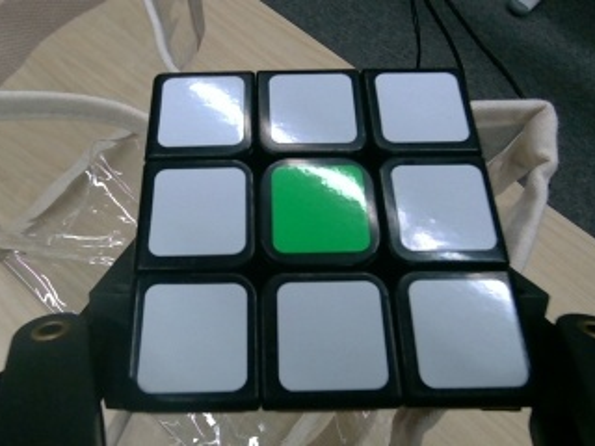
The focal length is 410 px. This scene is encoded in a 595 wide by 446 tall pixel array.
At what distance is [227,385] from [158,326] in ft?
0.050

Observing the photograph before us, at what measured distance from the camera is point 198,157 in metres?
0.078

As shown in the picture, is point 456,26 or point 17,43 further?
point 456,26

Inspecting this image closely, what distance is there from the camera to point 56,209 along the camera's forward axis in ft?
0.948

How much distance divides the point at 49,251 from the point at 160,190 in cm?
25.7

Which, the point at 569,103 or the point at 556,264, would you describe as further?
the point at 569,103

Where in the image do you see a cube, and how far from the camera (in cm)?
(320, 235), 7.4 cm

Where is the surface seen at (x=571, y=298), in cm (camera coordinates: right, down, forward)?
(21.2, 5.9, 33.2)

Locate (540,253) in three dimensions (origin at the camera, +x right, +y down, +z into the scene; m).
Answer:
(0.194, 0.025, 0.342)

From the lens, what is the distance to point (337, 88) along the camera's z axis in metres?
0.086

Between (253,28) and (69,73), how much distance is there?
0.567ft

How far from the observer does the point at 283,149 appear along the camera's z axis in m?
0.079

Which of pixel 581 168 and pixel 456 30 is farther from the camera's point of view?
pixel 456 30

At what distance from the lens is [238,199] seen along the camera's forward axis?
0.075 metres

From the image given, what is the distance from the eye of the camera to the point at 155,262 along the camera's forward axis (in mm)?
70

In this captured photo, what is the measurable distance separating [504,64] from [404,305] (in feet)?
4.842

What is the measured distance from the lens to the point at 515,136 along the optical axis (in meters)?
0.109

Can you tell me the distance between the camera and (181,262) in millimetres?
70
